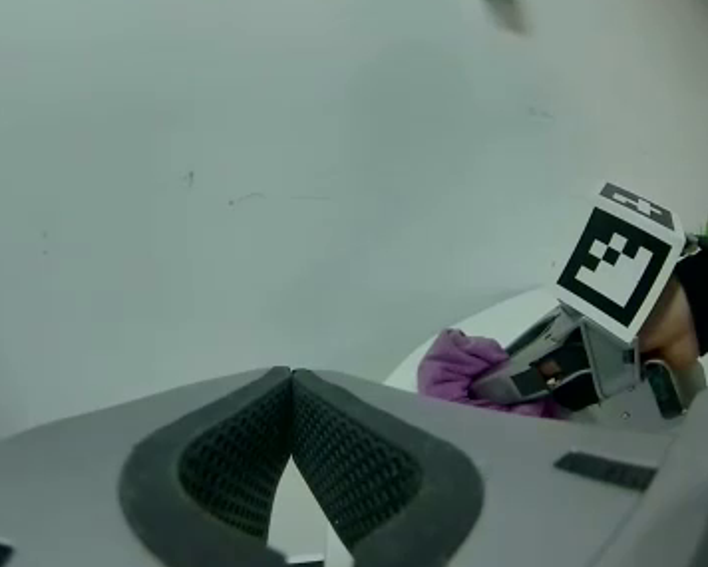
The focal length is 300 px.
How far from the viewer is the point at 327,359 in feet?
1.54

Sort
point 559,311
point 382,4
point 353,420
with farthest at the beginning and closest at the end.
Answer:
point 382,4 > point 559,311 > point 353,420

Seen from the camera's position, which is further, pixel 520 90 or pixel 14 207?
pixel 520 90

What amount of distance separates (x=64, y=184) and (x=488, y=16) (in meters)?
0.75

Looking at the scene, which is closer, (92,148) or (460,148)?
(92,148)

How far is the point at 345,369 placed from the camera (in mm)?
483

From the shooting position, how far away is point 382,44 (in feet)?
1.19

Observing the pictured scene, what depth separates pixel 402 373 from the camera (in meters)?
0.33

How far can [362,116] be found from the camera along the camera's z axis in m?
0.38

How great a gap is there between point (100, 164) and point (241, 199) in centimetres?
21.4

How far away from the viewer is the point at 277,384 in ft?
0.33

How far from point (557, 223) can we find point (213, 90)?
25.24 inches

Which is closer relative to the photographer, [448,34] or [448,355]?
[448,355]

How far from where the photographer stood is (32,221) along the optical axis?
282 mm

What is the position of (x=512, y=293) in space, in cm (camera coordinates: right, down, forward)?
(28.8, 2.4, 54.5)

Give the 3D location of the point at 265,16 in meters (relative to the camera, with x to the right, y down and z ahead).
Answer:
(-0.107, -0.368, 0.302)

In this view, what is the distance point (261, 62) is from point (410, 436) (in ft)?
1.43

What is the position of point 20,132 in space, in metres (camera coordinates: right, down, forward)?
(-0.487, -0.206, 0.234)

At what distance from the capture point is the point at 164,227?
348 mm

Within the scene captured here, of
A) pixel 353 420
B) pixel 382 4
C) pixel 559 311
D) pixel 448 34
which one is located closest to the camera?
pixel 353 420

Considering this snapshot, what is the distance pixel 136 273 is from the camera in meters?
0.35

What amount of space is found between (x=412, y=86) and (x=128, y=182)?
0.44 meters

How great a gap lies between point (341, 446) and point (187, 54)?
460mm
